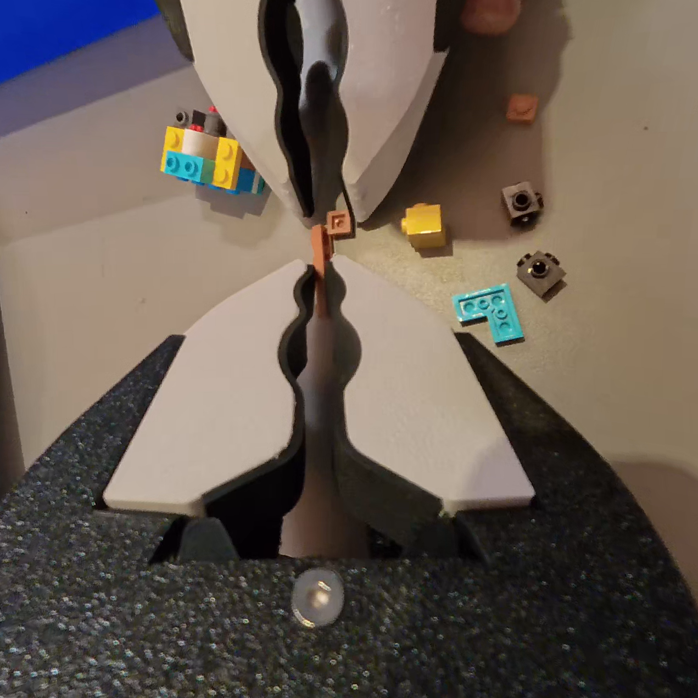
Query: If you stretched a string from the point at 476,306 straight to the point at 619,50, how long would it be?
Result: About 8.8 cm.
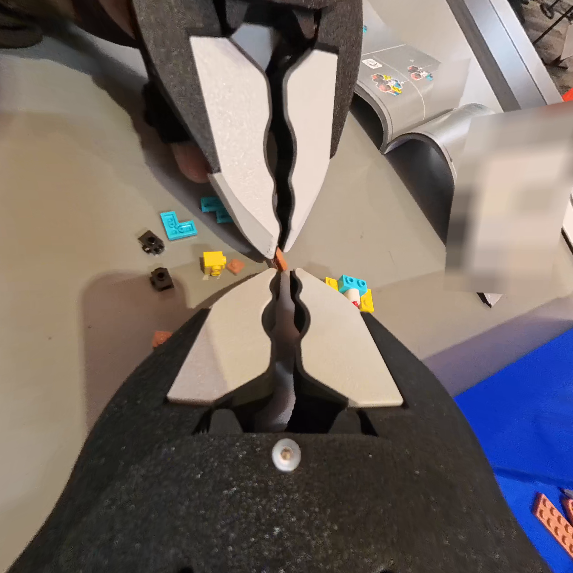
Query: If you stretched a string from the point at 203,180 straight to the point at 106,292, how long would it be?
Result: About 7.6 cm.
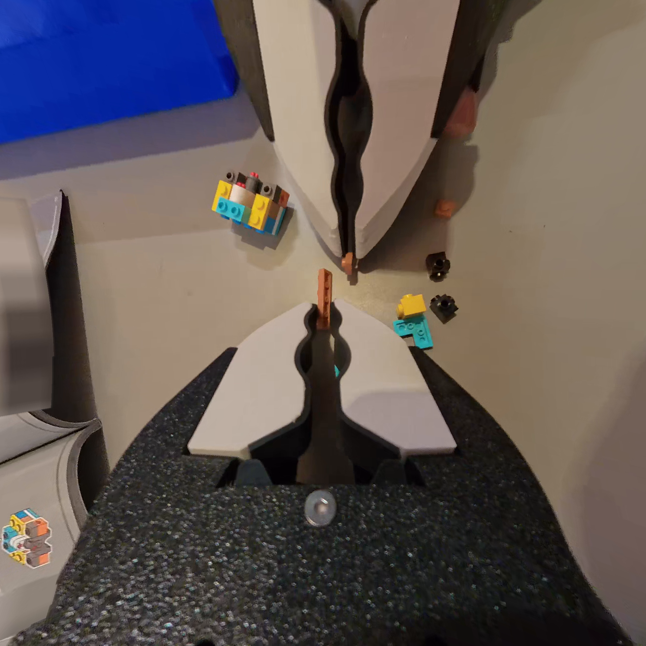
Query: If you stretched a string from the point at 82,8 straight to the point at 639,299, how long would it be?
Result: About 28.9 cm.
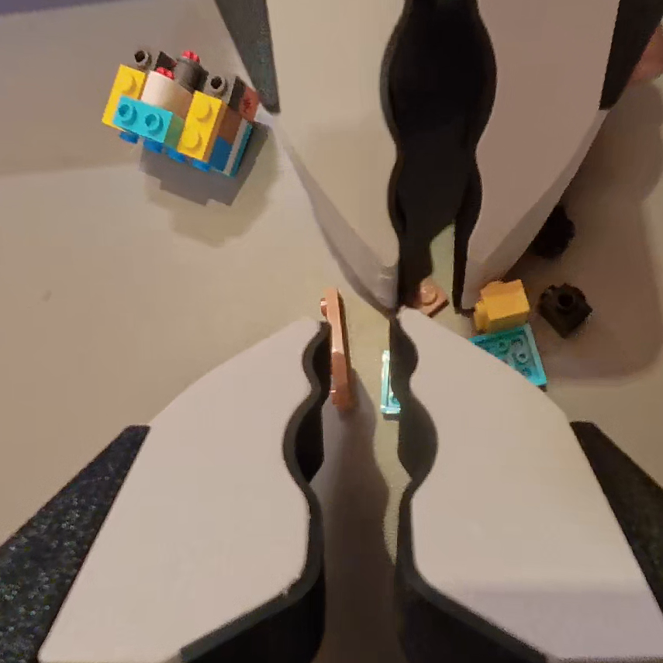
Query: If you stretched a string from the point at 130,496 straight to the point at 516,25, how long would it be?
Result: About 10.5 cm.
